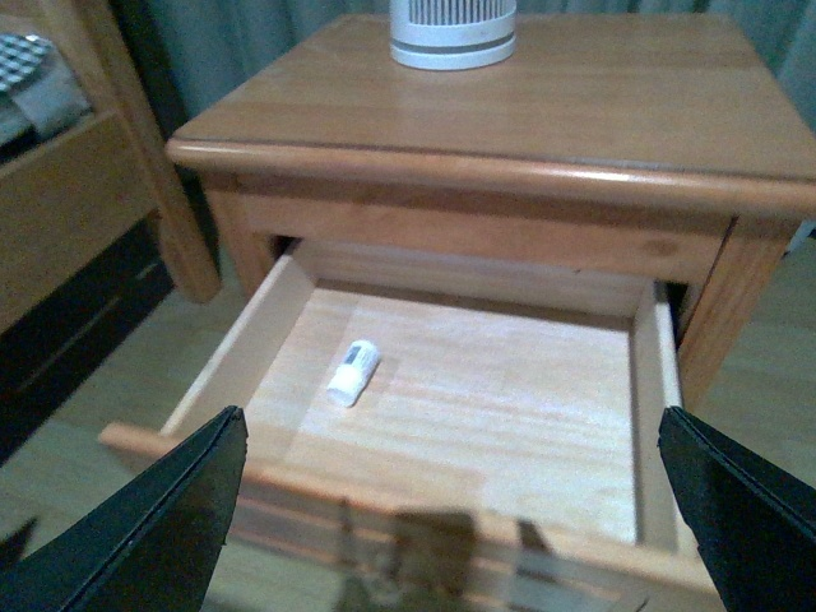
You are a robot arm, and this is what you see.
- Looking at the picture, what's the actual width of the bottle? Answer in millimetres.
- ~29 mm
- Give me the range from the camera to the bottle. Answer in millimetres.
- ~445 mm
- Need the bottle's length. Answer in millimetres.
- ~62 mm
